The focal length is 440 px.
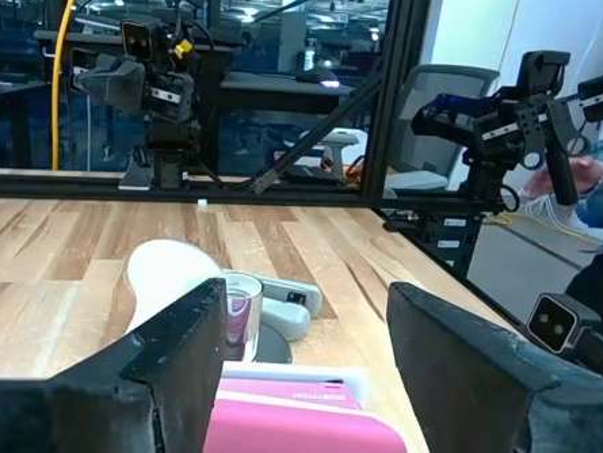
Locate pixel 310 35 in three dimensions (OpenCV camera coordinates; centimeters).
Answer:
(4.8, -109.2, 252.1)

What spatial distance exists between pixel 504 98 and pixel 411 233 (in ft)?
0.719

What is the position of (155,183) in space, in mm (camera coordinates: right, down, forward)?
(-232, -67, 672)

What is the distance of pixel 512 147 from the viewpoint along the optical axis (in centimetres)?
61.2

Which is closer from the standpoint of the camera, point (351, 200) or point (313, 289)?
point (313, 289)

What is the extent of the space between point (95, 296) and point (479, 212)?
21.78 inches

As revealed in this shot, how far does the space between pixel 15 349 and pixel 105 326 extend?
6.8 centimetres

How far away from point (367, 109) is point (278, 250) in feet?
0.989

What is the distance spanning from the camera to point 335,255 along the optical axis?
21.15 inches

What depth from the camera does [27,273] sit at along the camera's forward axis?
0.418 meters

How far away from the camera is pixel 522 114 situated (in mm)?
595

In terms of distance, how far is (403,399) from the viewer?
320 millimetres

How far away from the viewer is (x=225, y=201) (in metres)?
0.678

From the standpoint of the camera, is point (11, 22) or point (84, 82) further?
point (11, 22)

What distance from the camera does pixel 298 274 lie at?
481 mm

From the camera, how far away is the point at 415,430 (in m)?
0.293

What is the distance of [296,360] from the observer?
345 mm

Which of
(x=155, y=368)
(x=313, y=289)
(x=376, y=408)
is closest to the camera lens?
(x=155, y=368)

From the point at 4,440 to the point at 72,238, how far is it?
1.747ft

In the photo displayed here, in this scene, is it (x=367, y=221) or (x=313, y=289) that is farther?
(x=367, y=221)

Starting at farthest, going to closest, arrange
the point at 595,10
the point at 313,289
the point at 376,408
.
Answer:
1. the point at 595,10
2. the point at 313,289
3. the point at 376,408

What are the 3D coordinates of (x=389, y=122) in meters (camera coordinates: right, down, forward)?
(0.129, -0.155, 0.671)

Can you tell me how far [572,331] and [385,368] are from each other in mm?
180
